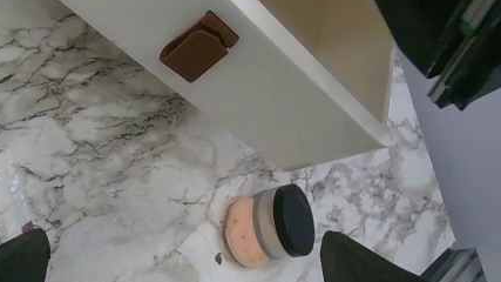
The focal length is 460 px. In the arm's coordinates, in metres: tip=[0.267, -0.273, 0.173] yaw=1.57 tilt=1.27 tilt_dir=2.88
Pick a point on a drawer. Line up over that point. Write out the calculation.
Drawer: at (300, 88)
Where the gripper would land: (13, 278)
Error right in the image ≈ 0.090 m
Error up in the image ≈ 0.095 m
Image right, in the arm's axes = (cos(yaw), sin(yaw)) = (cos(1.57), sin(1.57)) = (0.001, 1.000)
Image up, in the arm's axes = (-sin(yaw), cos(yaw)) = (-1.000, 0.001)
Move = error right · image right + error up · image up = 0.090 · (0.001, 1.000) + 0.095 · (-1.000, 0.001) = (-0.095, 0.090) m
New position = tip + move = (0.267, -0.273) + (-0.095, 0.090) = (0.172, -0.183) m
Distance to move = √((-0.095)² + 0.090²) = 0.131 m
Lined up before moving (within 0.02 m)? 0.131 ≥ 0.02, so no
